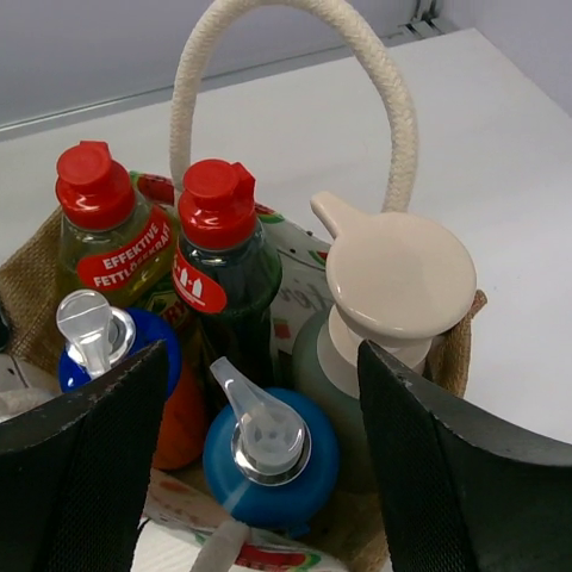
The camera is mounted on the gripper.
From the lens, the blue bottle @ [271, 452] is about fifteen centimetres away.
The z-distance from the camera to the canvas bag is twenty-nine centimetres.
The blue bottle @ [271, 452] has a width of five centimetres.
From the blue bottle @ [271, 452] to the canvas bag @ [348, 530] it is seventeen centimetres.
